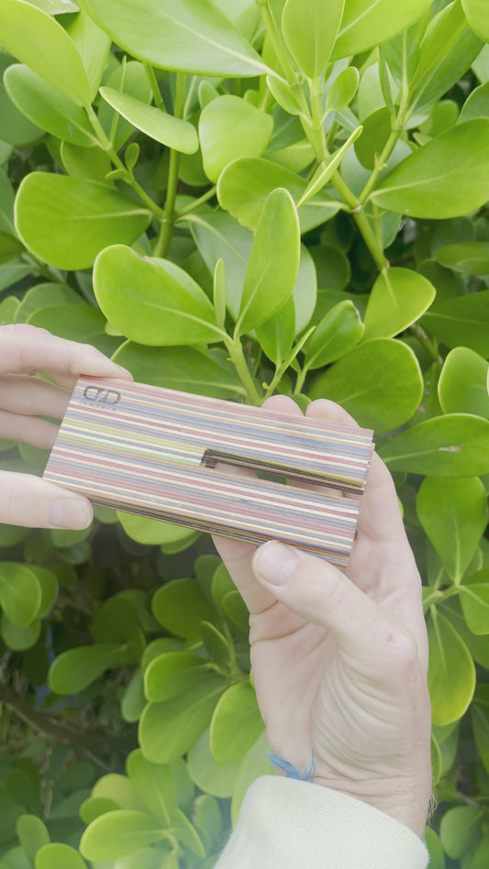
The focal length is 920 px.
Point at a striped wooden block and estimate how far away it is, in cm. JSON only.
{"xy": [206, 462], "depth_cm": 38.0}
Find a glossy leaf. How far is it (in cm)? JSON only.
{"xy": [272, 262], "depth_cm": 34.6}
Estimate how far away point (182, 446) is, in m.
0.38
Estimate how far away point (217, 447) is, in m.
0.38
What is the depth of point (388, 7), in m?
0.33
